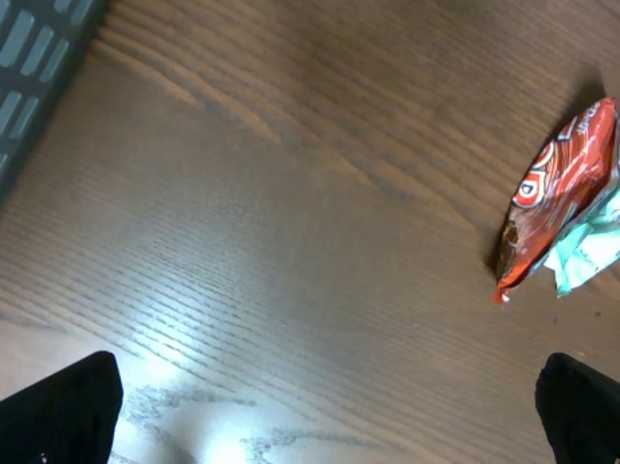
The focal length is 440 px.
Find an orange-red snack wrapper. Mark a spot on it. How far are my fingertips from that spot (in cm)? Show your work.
Where the fingertips would meet: pixel (323, 377), depth ~ 9.5 cm
Orange-red snack wrapper: pixel (571, 180), depth ~ 31.1 cm
Ahead = object depth - fingertip depth = 31.1 - 9.5 = 21.6 cm
Right of the fingertips ~ 17.5 cm
Down from the fingertips ~ -6.5 cm
Total distance = sqrt(ahead**2 + right**2 + down**2) = sqrt(21.6**2 + 17.5**2 + (-6.5)**2) = 28.5 cm
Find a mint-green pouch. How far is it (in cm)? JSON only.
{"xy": [597, 238], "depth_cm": 30.1}
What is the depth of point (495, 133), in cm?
32.9
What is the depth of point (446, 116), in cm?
32.4
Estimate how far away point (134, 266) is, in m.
0.307
